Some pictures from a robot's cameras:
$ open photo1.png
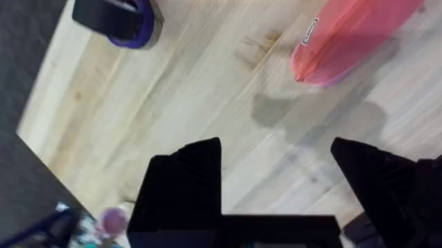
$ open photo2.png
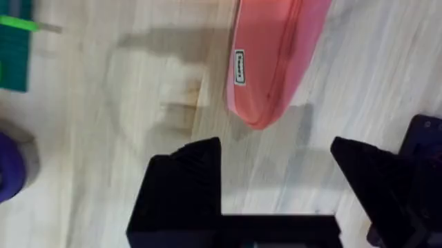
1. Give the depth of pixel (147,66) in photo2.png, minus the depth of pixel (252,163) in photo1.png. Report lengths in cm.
-15.8 cm
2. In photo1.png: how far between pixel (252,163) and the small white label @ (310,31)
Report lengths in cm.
23.9 cm
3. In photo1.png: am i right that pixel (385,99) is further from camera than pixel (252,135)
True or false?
False
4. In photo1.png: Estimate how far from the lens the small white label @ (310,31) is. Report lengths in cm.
34.2 cm
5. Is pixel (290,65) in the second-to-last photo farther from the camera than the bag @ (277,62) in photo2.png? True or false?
True
